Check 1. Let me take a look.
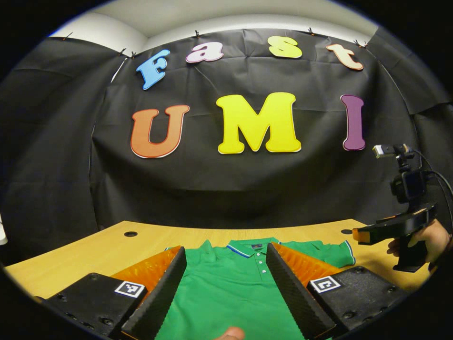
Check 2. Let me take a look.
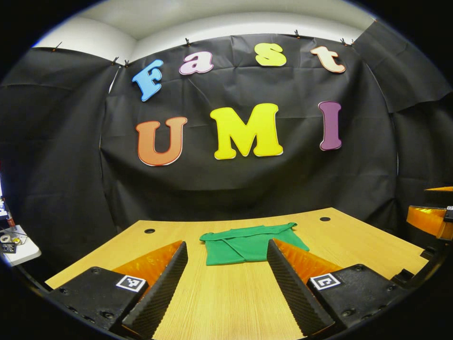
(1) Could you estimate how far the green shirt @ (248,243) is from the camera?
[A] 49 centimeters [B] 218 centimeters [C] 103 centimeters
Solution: A
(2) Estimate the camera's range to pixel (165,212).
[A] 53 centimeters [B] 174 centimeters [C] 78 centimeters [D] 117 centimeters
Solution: C
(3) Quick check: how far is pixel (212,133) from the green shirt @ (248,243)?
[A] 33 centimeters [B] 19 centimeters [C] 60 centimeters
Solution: C
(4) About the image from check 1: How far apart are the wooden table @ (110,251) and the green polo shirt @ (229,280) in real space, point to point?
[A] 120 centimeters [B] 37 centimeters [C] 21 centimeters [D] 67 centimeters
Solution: B
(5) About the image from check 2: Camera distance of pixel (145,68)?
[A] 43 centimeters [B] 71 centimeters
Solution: B
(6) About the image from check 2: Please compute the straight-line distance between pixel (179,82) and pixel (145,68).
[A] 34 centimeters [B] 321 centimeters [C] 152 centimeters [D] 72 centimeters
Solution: A
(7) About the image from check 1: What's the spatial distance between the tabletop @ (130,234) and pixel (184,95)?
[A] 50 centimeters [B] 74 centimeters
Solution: B
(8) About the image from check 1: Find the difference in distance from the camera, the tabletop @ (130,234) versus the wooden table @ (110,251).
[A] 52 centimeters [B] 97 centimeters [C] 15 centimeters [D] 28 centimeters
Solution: C
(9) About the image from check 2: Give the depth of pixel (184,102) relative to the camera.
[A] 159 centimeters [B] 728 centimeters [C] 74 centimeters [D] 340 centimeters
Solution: C
